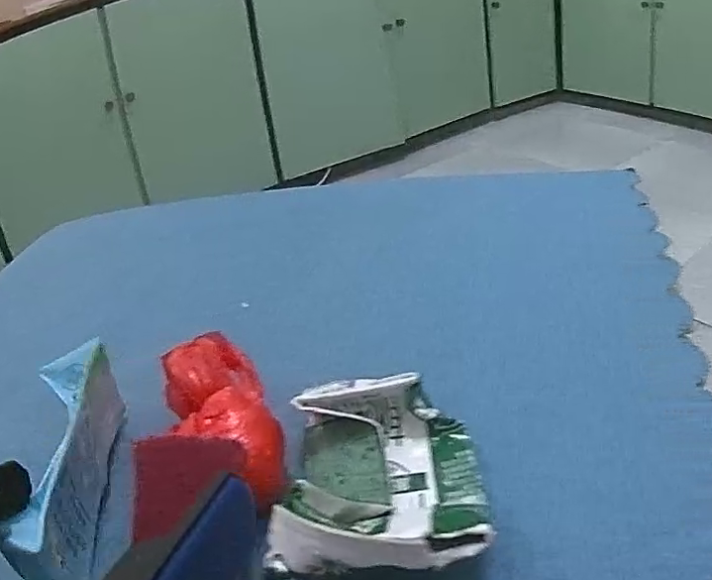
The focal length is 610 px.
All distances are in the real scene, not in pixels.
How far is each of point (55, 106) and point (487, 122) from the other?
5.055ft

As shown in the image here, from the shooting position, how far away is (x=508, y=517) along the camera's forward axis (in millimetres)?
200

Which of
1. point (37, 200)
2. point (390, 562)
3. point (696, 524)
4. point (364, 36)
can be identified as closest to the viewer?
point (390, 562)

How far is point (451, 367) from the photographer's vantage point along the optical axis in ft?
0.919

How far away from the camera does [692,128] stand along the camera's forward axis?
191.6 cm

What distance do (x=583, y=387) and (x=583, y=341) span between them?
0.031 metres

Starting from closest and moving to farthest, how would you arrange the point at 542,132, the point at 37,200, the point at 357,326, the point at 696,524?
the point at 696,524 < the point at 357,326 < the point at 37,200 < the point at 542,132

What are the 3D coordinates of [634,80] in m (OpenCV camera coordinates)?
(1.021, -0.816, 2.044)

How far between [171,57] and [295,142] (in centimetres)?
47.7

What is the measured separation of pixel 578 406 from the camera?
23.7 cm

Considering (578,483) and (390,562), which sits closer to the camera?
(390,562)

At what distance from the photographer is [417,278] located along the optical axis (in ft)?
1.160

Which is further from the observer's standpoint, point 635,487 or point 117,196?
point 117,196

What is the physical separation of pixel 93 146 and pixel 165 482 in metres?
1.493

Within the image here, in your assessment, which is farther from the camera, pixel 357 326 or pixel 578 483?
pixel 357 326

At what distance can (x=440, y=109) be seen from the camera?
2054 mm

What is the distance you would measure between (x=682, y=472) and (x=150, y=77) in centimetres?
160.0

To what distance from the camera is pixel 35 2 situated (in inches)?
54.74

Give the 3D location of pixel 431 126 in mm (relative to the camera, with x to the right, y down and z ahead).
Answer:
(248, -570, 2063)

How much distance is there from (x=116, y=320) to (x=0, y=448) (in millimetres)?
121

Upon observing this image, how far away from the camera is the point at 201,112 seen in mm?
1614

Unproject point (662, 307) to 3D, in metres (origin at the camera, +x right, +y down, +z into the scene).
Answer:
(0.153, 0.008, 0.278)

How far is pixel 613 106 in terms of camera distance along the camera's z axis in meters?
2.189
